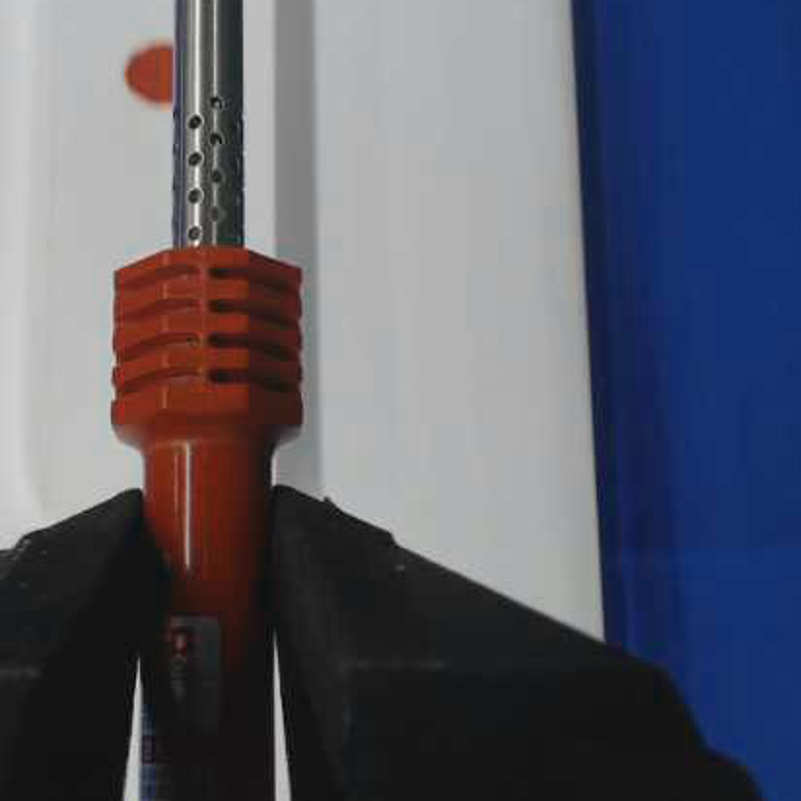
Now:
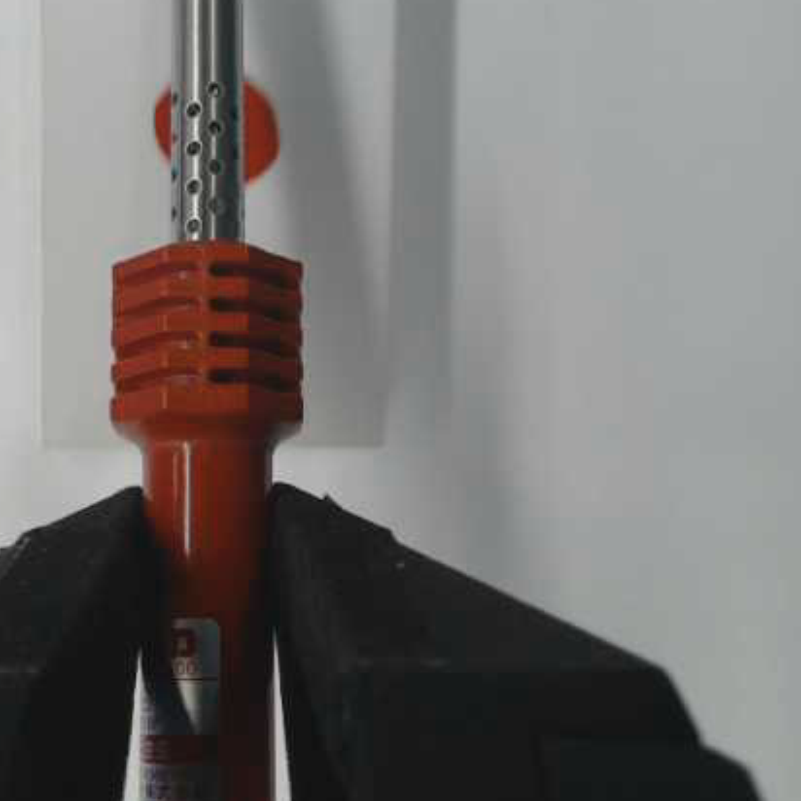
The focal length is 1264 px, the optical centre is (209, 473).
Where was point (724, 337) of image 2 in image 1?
[530, 465]
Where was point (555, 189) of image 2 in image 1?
[413, 366]
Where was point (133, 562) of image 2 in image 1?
on the gripper
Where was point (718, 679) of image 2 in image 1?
hidden
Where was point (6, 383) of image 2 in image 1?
[40, 491]
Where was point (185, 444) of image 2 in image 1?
moved
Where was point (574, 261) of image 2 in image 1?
[428, 413]
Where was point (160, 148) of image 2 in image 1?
hidden
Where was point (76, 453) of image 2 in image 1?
hidden
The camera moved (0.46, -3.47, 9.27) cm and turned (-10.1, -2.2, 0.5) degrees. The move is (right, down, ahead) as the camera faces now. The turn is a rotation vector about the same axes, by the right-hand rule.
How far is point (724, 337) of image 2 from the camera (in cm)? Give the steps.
Same point in image 1: (530, 465)
Lens distortion: small
Corrected for the turn = (530, 465) rotated by (10.1, 2.2, -0.5) degrees = (587, 235)
Disparity in x = 587 − 724 = -137 px
Pixels from centre = 587 − 209 = 378 px
Depth = (focal length × move right − pixels from centre × move ahead) ÷ disparity = (1264 × 0.46 − 378 × 9.27) ÷ (-137) = (581.44 − 3504.06) ÷ (-137) = -2922.62 ÷ (-137) = 21.3 cm
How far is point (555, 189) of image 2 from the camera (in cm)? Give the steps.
Same point in image 1: (413, 366)
Lens distortion: small
Corrected for the turn = (413, 366) rotated by (10.1, 2.2, -0.5) degrees = (469, 132)
Disparity in x = 469 − 555 = -86 px
Pixels from centre = 469 − 209 = 260 px
Depth = (focal length × move right − pixels from centre × move ahead) ÷ disparity = (1264 × 0.46 − 260 × 9.27) ÷ (-86) = (581.44 − 2410.2) ÷ (-86) = -1828.76 ÷ (-86) = 21.3 cm
